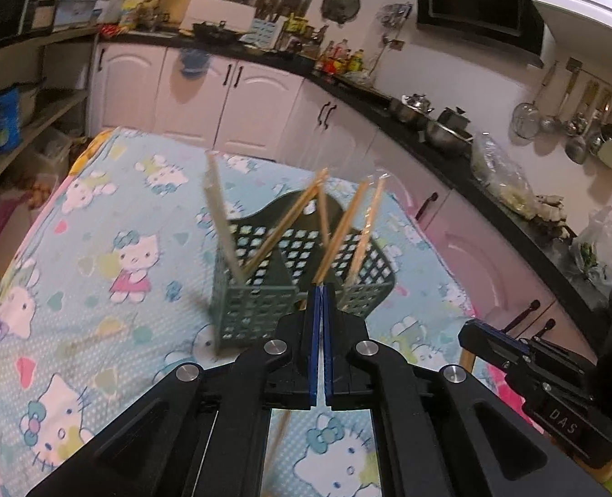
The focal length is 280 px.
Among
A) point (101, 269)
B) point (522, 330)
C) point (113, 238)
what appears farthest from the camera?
point (522, 330)

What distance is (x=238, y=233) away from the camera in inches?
10.53

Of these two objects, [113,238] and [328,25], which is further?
[328,25]

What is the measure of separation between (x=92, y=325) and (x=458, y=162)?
0.829m

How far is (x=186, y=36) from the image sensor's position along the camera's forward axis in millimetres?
1144

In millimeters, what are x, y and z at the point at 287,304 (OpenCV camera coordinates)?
(-17, 51, 250)

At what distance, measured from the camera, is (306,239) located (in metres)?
0.301

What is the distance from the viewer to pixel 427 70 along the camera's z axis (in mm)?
1263

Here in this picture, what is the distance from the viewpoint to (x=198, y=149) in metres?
0.574

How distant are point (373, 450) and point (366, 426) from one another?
30 millimetres

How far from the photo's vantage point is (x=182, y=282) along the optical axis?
318 mm

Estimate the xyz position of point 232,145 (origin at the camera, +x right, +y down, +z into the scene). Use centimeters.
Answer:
(-46.2, -62.5, 160.6)

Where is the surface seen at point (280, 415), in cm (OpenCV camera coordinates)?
(-2.7, 16.6, 24.3)

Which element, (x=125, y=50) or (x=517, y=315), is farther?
(x=125, y=50)

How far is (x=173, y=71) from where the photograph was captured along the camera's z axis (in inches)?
44.72

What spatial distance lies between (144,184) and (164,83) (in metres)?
1.174

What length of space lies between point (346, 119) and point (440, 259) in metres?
0.750

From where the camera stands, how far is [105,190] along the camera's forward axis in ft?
1.205

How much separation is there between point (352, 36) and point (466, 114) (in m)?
1.225

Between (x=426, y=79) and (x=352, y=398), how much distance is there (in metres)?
1.705

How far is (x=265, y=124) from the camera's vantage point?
1.556 m

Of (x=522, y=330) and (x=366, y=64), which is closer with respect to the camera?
(x=522, y=330)

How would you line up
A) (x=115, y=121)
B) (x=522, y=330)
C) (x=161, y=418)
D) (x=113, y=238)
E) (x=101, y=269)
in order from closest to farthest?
(x=161, y=418) < (x=101, y=269) < (x=113, y=238) < (x=522, y=330) < (x=115, y=121)
